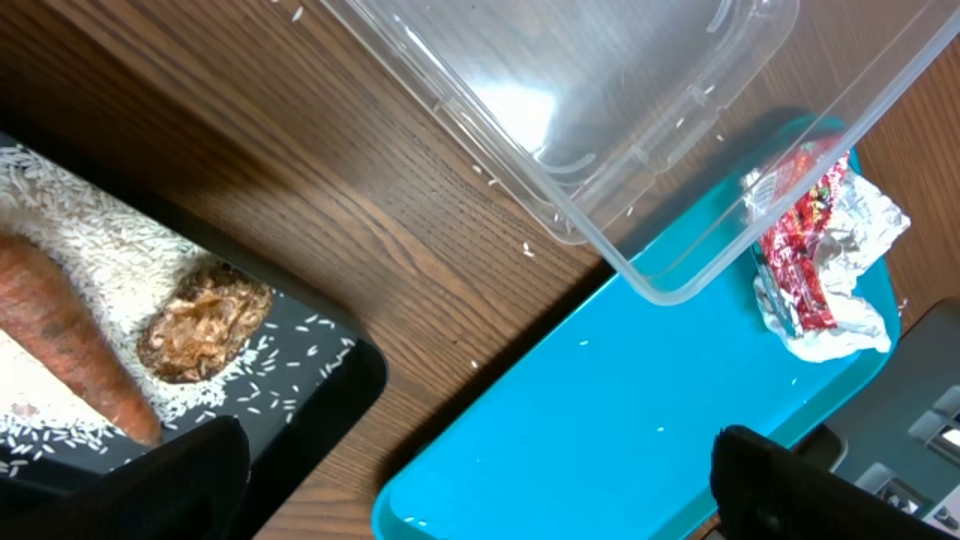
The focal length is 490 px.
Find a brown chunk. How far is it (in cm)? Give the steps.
Location: (215, 312)
Opposite edges: (164, 379), (242, 273)
Size in pixels = sqrt((242 - 164)**2 + (379 - 273)**2) = 132 px
True size ~ 6.3 cm
Depth = focal length * true size / size in pixels = 490 * 6.3 / 132 = 23.4 cm
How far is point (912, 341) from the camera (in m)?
0.465
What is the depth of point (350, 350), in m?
0.273
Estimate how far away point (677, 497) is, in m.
0.450
